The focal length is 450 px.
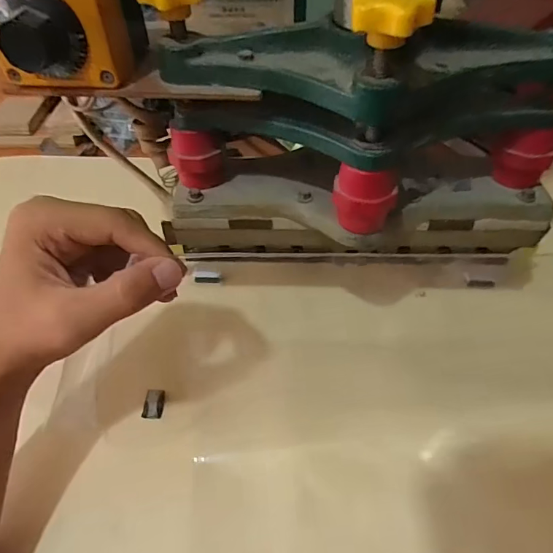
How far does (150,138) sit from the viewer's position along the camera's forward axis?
343mm

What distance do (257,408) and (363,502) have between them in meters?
0.096

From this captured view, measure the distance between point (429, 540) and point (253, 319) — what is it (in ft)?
0.649

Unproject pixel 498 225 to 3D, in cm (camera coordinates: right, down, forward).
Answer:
(15.3, -3.5, 30.7)

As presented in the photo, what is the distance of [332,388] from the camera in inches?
13.27

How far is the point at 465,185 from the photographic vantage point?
30.6cm

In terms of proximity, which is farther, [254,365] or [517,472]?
[254,365]

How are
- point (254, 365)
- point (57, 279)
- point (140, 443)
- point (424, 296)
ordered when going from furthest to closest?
point (424, 296), point (254, 365), point (140, 443), point (57, 279)

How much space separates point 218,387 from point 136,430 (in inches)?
2.58

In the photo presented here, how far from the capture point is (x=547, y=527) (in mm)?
271

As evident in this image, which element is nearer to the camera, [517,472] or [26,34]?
[26,34]

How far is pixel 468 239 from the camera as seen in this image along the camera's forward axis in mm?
319

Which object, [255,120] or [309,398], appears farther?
[309,398]

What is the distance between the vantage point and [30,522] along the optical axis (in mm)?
280

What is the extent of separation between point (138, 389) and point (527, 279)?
352 millimetres

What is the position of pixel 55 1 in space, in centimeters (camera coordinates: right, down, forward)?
(-11.4, -14.3, 23.1)

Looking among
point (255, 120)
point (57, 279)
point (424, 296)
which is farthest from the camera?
point (424, 296)

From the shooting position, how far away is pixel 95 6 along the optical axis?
0.762 ft

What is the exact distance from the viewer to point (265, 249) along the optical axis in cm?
35.1

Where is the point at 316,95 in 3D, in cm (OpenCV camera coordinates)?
(2.1, -9.7, 23.9)

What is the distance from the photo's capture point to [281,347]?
0.362 meters

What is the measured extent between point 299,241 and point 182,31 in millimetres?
163

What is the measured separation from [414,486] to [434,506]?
0.60 inches
